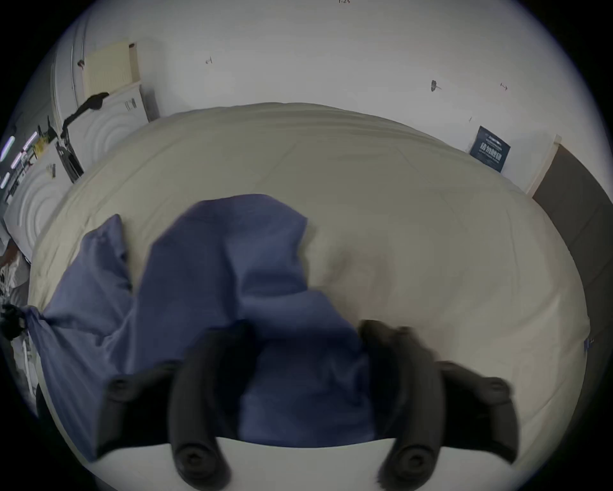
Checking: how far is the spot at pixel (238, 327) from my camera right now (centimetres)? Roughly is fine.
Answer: Its depth is about 9cm.
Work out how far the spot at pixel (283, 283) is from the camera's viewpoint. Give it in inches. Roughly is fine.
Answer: The depth is 5in.
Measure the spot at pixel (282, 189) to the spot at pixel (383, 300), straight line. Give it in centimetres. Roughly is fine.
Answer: Roughly 14cm.
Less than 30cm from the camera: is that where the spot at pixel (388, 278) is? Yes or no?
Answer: yes
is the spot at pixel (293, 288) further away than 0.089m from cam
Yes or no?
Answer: yes
